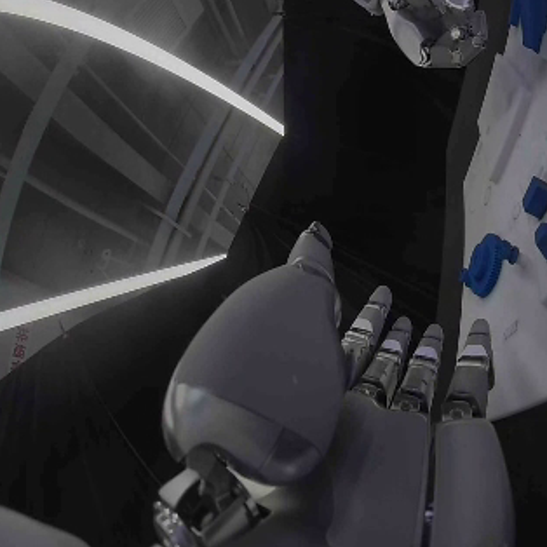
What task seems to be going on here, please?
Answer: Possibly handling blue parts on a table
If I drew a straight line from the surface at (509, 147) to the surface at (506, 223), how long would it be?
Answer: 7.1 cm
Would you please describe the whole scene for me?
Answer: A grey robotic hand with metallic finger joints reaches across the foreground, and part of another robotic hand is visible at the top. On the right is a white table with several blue parts on it, including a toothed round one. The background is dark, with bright curved strips of light and an overhead structure on the left.
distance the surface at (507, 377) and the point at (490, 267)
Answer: 8.3 cm
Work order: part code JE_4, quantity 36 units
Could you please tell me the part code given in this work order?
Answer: The part code in the work order is JE_4.
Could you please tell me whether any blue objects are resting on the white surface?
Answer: Yes, there are blue objects on the white surface.
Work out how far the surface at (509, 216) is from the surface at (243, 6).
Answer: 321.3 cm
